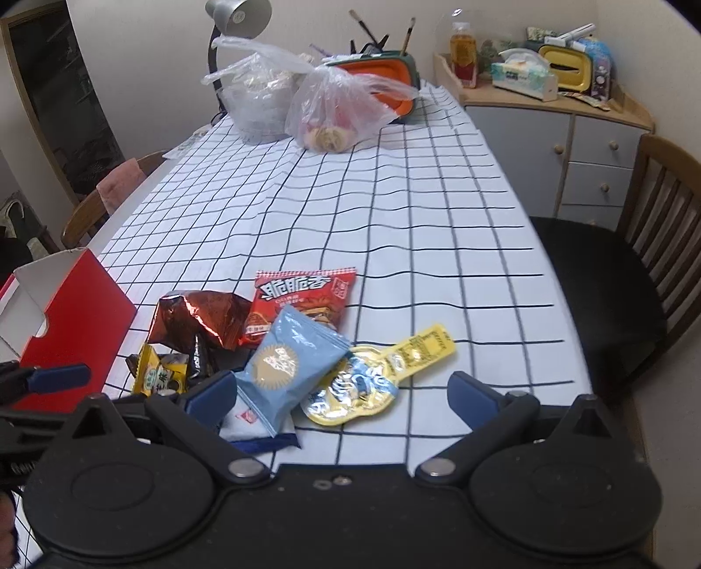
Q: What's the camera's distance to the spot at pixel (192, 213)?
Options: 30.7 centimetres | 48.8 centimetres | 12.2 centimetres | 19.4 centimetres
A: 48.8 centimetres
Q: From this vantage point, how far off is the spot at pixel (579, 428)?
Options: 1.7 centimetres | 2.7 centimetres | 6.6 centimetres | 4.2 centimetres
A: 6.6 centimetres
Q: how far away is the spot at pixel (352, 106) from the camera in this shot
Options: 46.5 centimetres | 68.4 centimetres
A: 46.5 centimetres
